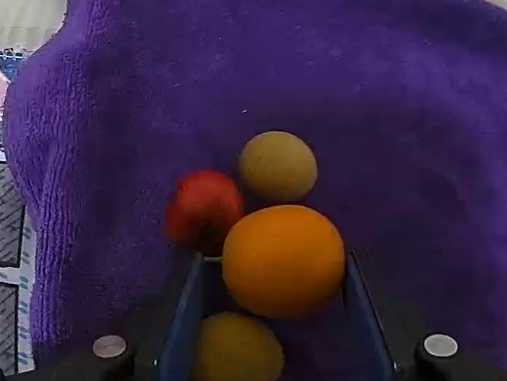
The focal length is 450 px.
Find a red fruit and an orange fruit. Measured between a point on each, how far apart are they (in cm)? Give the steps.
Red fruit: at (203, 210), depth ≈ 12.2 cm
Orange fruit: at (282, 260), depth ≈ 10.7 cm
Difference across the image ≈ 2.4 cm
Depth difference = 12.2 - 10.7 = 1.5 cm
Straight-line distance = √(difference across the image² + depth difference²) = √(2.4² + 1.5²) = 2.8 cm
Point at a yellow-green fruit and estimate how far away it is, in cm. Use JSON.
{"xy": [234, 360], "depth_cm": 10.5}
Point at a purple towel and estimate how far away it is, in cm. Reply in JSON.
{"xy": [353, 82], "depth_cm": 19.3}
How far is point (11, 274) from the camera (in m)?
0.113
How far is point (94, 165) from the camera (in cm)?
11.3
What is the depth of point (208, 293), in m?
0.123
